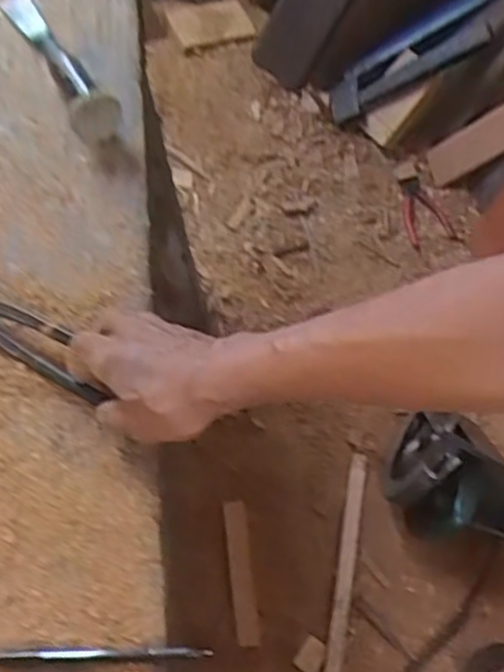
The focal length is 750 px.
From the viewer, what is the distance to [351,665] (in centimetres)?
104.4

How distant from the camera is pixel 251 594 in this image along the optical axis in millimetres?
1081

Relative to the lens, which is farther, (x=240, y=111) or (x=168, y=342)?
(x=240, y=111)

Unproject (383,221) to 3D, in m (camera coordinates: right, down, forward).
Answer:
(0.244, -0.209, 1.389)

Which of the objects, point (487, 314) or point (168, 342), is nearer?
point (487, 314)

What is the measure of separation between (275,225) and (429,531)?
59.9 cm

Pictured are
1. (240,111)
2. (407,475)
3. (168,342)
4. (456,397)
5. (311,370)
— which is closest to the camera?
(456,397)

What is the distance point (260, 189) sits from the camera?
4.527 ft

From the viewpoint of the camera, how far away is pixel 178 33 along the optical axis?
4.722ft

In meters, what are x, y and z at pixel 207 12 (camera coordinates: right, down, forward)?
(-0.080, -0.598, 1.445)

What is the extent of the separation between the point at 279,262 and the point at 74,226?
0.692m

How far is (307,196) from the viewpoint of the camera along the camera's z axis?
54.34 inches

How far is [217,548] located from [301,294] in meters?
0.459

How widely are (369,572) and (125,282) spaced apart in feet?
2.248

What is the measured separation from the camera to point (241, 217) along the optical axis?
1.363 m

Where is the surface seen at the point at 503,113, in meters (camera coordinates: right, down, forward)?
(0.428, -0.378, 1.281)

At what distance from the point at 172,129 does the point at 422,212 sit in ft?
1.588

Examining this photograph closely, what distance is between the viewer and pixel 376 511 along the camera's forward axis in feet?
3.779

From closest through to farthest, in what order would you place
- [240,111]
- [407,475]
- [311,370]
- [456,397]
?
[456,397] → [311,370] → [407,475] → [240,111]

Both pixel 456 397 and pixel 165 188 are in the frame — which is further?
pixel 165 188

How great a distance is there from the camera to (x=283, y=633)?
105.9 cm

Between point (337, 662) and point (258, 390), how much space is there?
0.751 meters

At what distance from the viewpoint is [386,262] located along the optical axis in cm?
135.2
